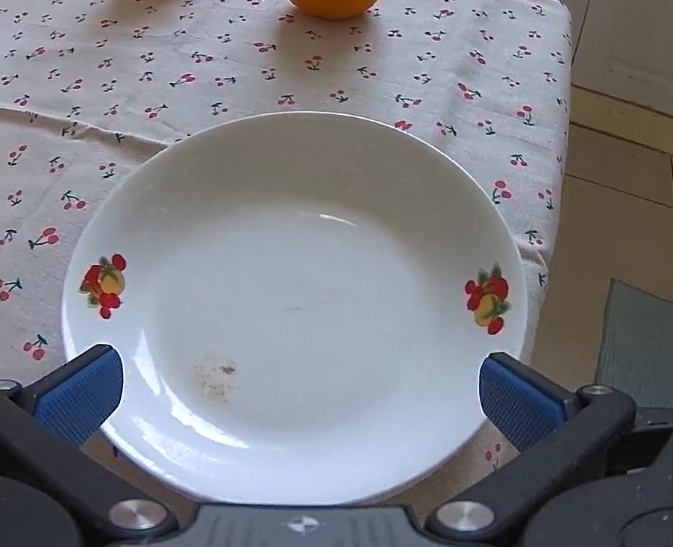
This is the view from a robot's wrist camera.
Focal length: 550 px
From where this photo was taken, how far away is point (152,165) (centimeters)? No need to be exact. ~24 cm
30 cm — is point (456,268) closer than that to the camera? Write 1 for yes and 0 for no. 1
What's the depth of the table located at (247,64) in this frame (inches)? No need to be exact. ~14 in
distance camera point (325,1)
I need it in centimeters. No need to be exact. ~37 cm
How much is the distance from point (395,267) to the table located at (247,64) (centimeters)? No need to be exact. ~20 cm
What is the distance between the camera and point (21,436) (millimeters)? ~71 mm
